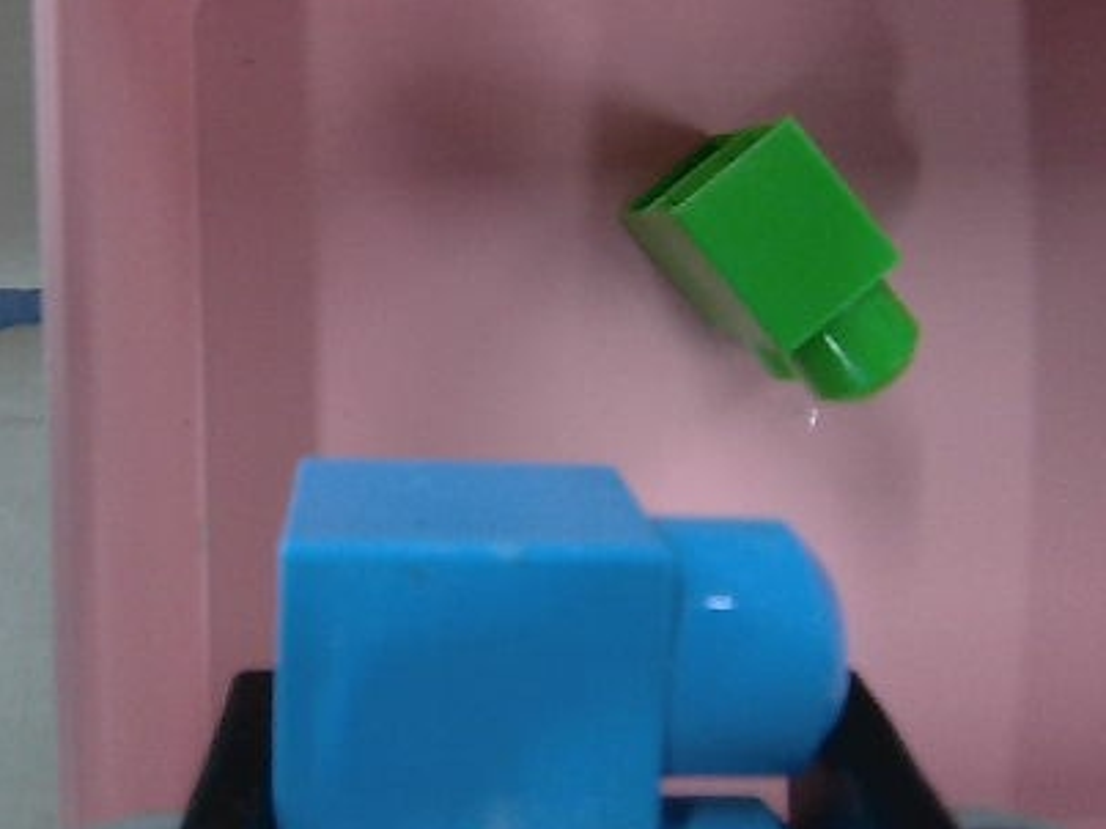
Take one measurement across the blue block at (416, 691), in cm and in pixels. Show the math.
True size ≈ 3.7 cm
Edges: (277, 687), (666, 700)
Size in the image = √((666 - 277)² + (700 - 687)²) = 389 px
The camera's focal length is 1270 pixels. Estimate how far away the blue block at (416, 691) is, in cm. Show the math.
Depth = focal length × true size / size in the image = 1270 × 3.7 / 389 = 12.1 cm
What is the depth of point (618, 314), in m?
0.323
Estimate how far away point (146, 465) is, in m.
0.269
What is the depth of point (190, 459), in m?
0.314
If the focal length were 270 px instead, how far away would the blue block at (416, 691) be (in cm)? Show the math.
Depth = focal length × true size / size in the image = 270 × 3.7 / 389 = 2.6 cm
